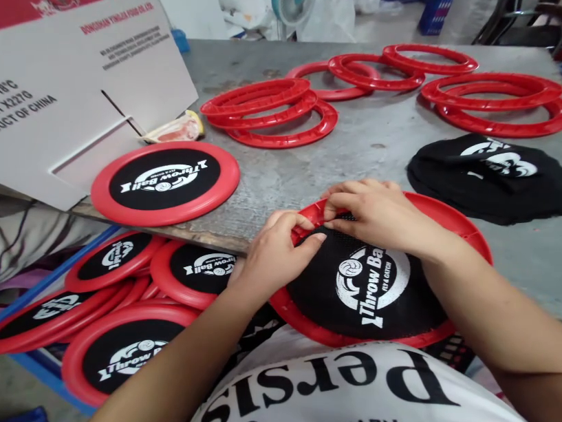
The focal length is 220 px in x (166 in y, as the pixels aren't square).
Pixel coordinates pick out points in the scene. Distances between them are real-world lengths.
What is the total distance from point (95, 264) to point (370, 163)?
83.5 cm

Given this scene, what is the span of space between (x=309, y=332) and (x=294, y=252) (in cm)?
18.4

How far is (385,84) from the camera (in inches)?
25.83

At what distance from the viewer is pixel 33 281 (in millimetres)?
715

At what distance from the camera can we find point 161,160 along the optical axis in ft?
1.657

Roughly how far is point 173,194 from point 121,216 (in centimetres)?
10.9

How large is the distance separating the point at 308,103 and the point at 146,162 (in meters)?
0.423

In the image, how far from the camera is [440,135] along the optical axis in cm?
52.8

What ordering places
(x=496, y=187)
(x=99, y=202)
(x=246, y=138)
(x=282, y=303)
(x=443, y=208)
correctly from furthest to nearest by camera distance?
(x=246, y=138) > (x=99, y=202) > (x=496, y=187) > (x=282, y=303) > (x=443, y=208)

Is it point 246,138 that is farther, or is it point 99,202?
point 246,138

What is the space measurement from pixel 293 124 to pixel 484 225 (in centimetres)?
51.9

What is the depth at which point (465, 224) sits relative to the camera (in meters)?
0.266

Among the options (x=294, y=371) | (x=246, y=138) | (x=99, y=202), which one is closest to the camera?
(x=294, y=371)

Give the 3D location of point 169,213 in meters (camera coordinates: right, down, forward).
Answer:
(-0.211, 0.008, 0.419)

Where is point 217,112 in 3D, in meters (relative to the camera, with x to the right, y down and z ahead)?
(-0.154, -0.313, 0.565)

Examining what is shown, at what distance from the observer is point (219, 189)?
44.2 cm

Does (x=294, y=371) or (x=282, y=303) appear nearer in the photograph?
(x=294, y=371)

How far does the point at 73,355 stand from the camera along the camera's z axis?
0.442m

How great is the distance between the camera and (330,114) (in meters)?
0.585

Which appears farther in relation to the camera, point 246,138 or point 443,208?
point 246,138

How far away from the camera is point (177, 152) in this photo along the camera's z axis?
0.514 meters

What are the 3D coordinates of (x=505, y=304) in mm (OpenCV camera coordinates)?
(201, 111, 178)

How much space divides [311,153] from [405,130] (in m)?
0.252
